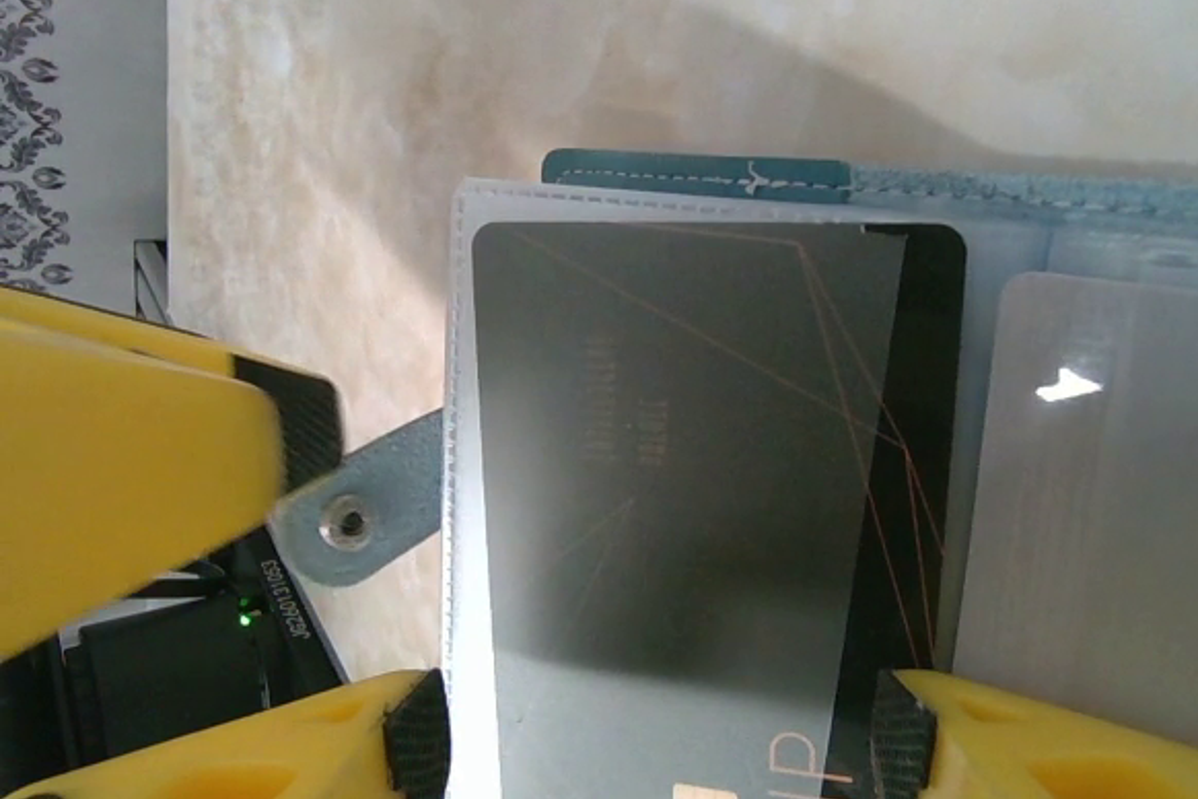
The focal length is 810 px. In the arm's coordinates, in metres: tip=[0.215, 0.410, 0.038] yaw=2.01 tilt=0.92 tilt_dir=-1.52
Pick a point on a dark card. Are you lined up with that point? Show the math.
Dark card: pixel (680, 561)
Spot straight below the gripper: (707, 691)
Error right in the image ~ -0.003 m
Error up in the image ~ 0.016 m
Image right, in the arm's axes = (cos(yaw), sin(yaw)) = (cos(2.01), sin(2.01)) = (-0.425, 0.905)
Image up, in the arm's axes = (-sin(yaw), cos(yaw)) = (-0.905, -0.425)
Move = error right * image right + error up * image up = -0.003 * (-0.425, 0.905) + 0.016 * (-0.905, -0.425) = (-0.013, -0.010) m
New position = tip + move = (0.215, 0.410) + (-0.013, -0.010) = (0.202, 0.400) m
Length of the move = sqrt((-0.013)**2 + (-0.010)**2) = 0.016 m
Lined up (within 0.02 m)? 0.016 < 0.02, so yes
